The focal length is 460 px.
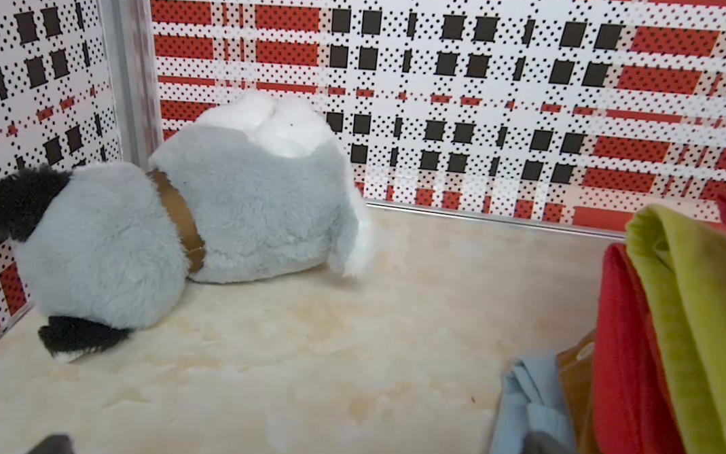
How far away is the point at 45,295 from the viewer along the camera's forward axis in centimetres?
26.3

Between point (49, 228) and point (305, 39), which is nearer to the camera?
point (49, 228)

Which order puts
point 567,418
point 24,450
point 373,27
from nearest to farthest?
point 24,450
point 567,418
point 373,27

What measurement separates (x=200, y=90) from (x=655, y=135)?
0.478m

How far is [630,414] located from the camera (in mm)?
215

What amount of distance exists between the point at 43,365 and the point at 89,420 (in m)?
0.057

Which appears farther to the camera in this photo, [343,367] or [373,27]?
[373,27]

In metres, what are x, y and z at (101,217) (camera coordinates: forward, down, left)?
(0.266, -0.006, 0.164)

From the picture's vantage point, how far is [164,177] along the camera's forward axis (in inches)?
11.91

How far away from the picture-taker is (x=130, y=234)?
0.271 meters

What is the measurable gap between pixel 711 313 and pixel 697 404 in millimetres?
32

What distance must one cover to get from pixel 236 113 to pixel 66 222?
15.0 centimetres

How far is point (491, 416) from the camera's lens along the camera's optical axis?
29.5 cm

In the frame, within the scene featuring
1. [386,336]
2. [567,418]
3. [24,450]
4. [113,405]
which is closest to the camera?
[24,450]

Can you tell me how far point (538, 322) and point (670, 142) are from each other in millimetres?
269

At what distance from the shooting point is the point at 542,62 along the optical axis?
1.558 feet

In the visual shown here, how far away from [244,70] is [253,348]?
0.988 ft

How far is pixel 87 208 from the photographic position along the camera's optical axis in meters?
0.267

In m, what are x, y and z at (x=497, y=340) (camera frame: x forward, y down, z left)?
(0.349, 0.074, -0.091)

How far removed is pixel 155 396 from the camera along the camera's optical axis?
26.6 cm

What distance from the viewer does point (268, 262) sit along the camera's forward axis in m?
0.323

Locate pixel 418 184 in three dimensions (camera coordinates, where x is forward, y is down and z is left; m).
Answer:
(0.546, -0.047, -0.060)

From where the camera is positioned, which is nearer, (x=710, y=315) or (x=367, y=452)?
(x=710, y=315)
